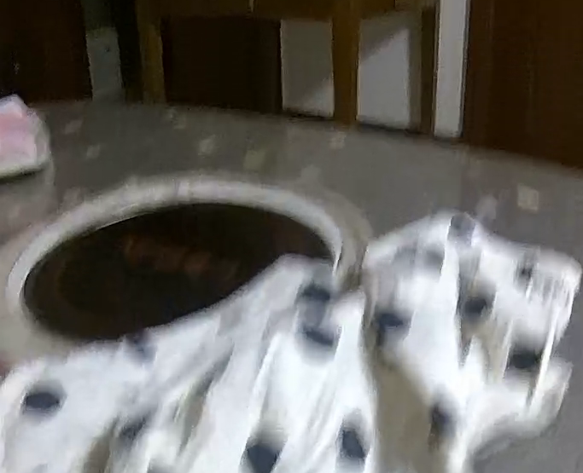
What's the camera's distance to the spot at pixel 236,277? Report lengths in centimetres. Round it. 47 centimetres, roughly.
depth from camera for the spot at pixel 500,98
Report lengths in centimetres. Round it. About 235 centimetres from the camera.
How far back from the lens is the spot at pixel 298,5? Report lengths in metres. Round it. It's roughly 1.71 metres from the lens.
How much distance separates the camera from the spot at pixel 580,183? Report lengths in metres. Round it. About 0.62 metres.
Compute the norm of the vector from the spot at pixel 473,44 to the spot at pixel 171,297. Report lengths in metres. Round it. About 2.10 metres.
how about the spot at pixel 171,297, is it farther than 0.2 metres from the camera yep
